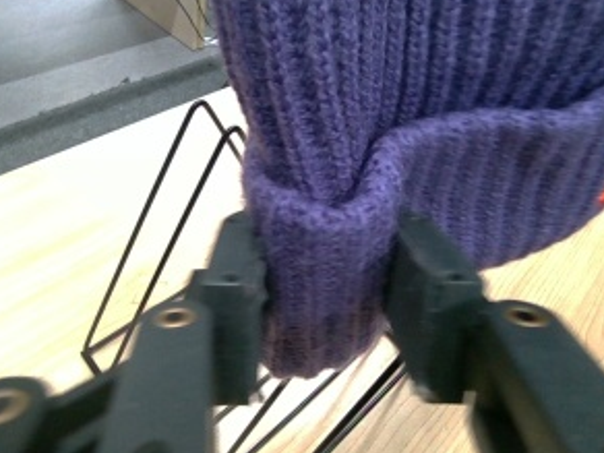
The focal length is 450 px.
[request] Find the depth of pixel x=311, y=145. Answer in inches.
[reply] About 3.3 inches
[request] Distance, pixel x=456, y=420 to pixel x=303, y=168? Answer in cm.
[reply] About 30.9 centimetres
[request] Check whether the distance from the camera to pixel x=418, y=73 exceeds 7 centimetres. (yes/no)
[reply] Yes
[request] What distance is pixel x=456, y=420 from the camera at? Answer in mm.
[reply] About 331 millimetres
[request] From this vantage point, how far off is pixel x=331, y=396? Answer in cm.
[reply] About 32.4 centimetres
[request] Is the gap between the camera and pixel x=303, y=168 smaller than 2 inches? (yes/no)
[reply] No
